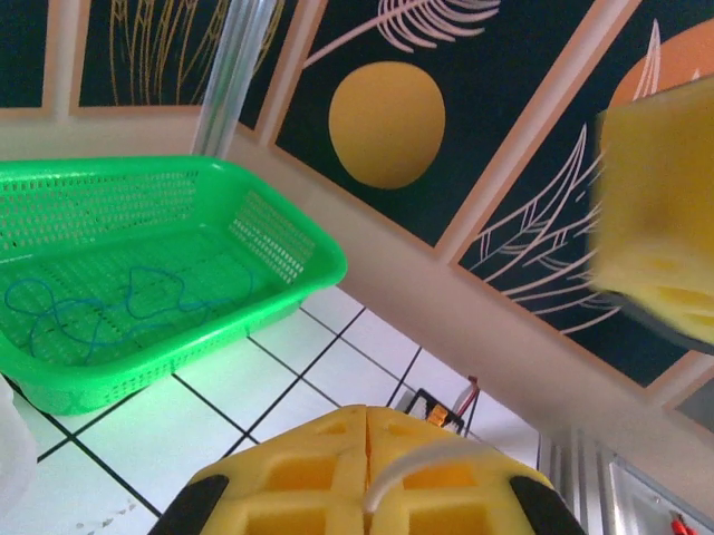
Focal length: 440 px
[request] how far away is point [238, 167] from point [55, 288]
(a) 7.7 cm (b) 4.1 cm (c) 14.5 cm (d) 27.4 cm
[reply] d
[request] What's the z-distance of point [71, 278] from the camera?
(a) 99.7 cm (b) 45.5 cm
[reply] b
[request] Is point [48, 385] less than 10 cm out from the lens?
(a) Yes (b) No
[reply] b
